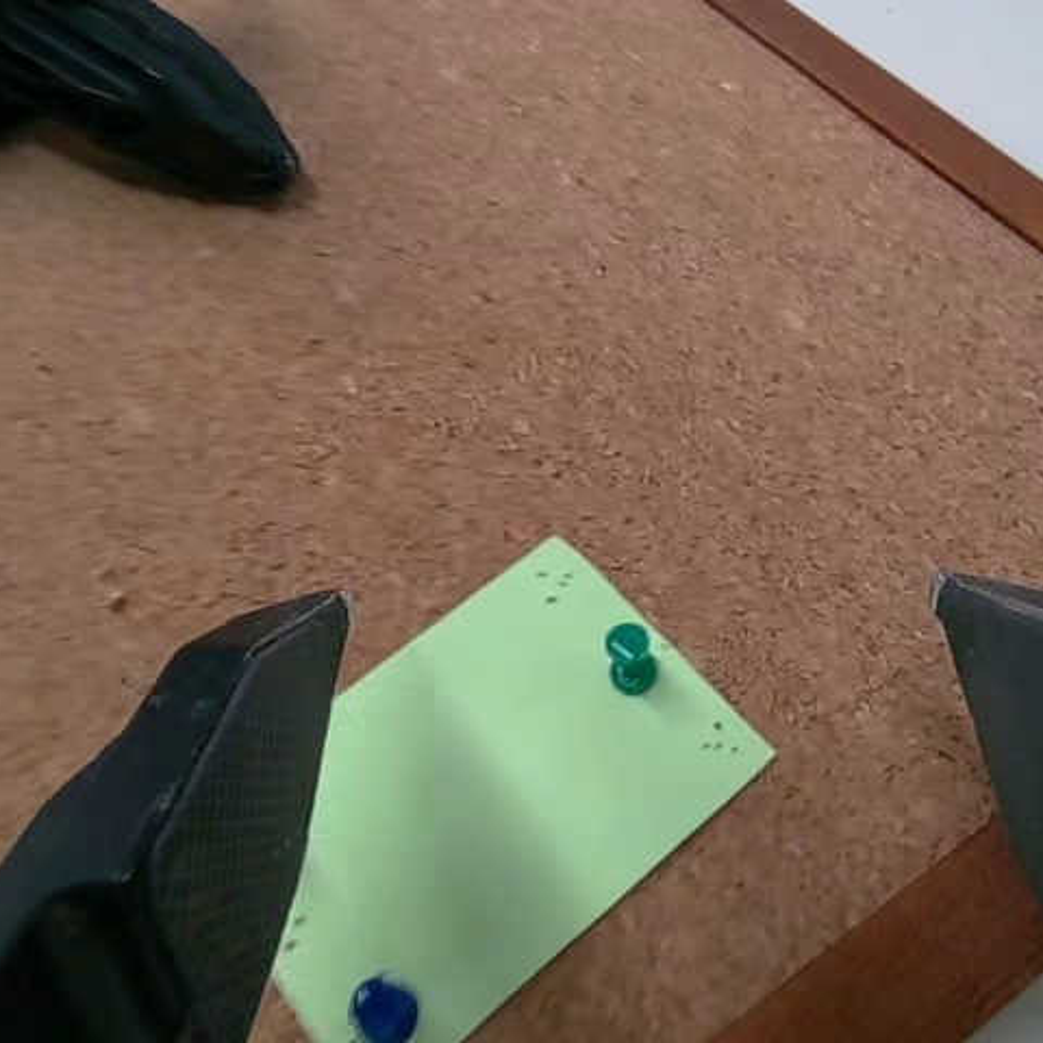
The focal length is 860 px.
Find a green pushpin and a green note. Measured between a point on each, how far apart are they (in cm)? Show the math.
Green pushpin: pixel (629, 642), depth ≈ 12.9 cm
Green note: pixel (503, 794), depth ≈ 12.8 cm
Gap in the image plane ≈ 3.0 cm
Depth gap = 12.9 - 12.8 = 0.1 cm
Straight-line distance = √(gap in the image plane² + depth gap²) = √(3.0² + 0.1²) = 3.0 cm
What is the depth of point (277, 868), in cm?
8.1
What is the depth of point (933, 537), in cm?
15.4
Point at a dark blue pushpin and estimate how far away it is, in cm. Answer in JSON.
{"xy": [383, 1004], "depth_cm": 10.9}
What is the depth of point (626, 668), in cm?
13.0
